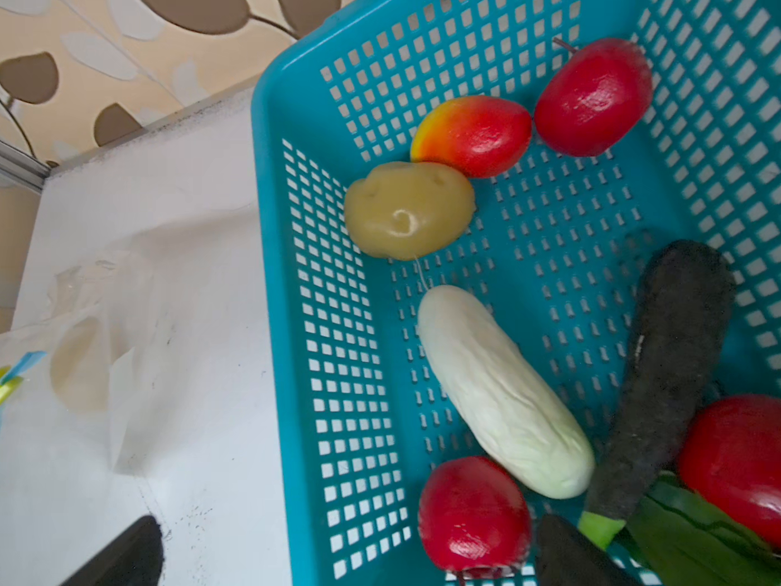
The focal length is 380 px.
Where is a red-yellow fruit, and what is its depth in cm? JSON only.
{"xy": [473, 133], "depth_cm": 25.1}
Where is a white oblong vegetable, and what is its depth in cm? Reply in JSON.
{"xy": [502, 392], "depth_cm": 20.3}
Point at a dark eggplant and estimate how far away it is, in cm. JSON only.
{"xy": [664, 369], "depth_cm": 18.4}
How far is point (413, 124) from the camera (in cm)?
29.6
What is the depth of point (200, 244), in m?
0.41
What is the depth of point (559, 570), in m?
0.08
